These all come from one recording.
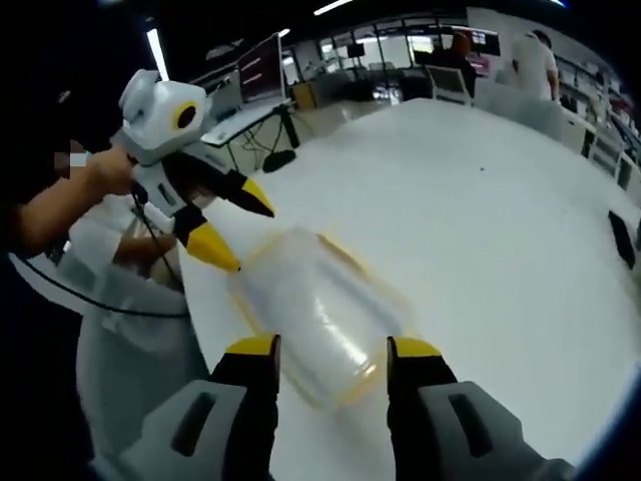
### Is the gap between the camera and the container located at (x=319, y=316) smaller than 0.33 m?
yes

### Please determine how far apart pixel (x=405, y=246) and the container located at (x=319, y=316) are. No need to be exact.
Estimated: 0.14 m.

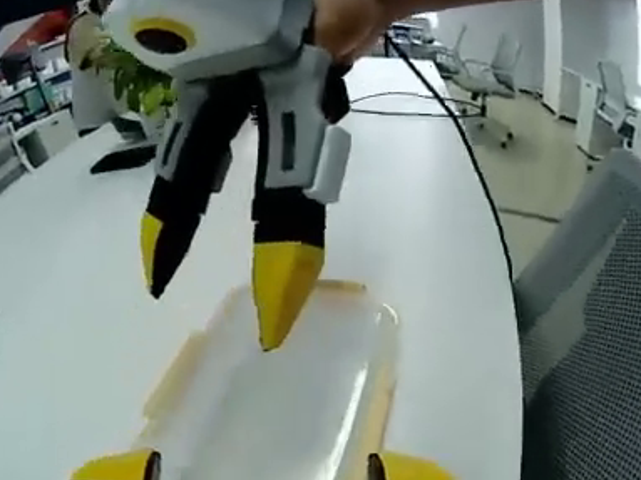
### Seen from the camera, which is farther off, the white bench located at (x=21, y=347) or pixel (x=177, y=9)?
The farther one is the white bench located at (x=21, y=347).

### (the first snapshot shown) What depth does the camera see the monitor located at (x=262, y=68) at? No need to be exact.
Somewhere near 0.50 m.

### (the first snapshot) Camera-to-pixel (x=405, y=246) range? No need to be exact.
About 0.27 m.

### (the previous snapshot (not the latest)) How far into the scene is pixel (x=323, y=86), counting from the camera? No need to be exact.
I'd estimate 3.84 m.

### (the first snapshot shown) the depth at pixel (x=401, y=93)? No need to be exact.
Its depth is about 3.34 m.

